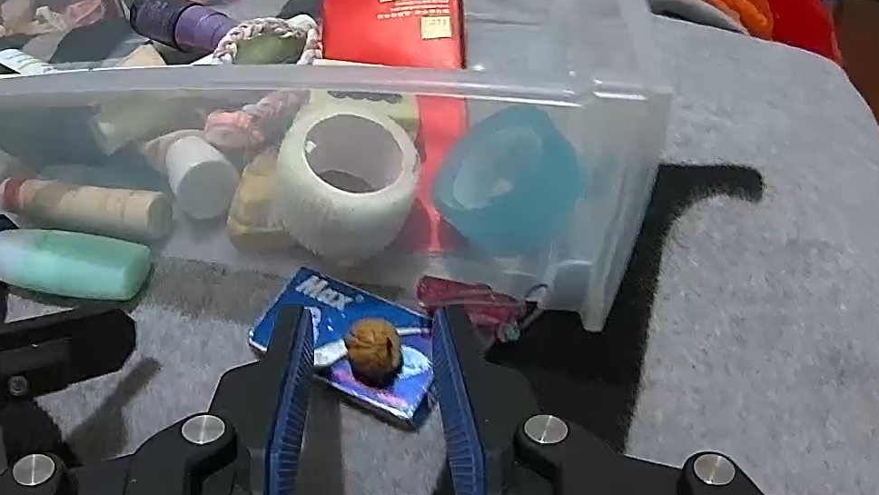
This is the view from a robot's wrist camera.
- is the brown walnut-like nut thinner than 3.2 cm across
(yes/no)
- Yes.
- Depth estimate for the brown walnut-like nut, please. In cm, please.
- 12 cm.
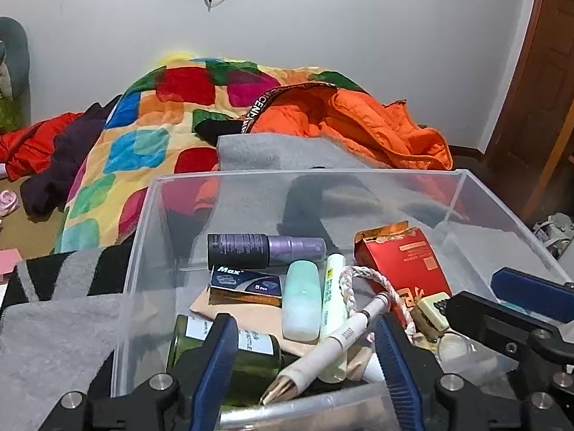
- Depth estimate for the white pen, please. In cm, please.
- 14 cm.
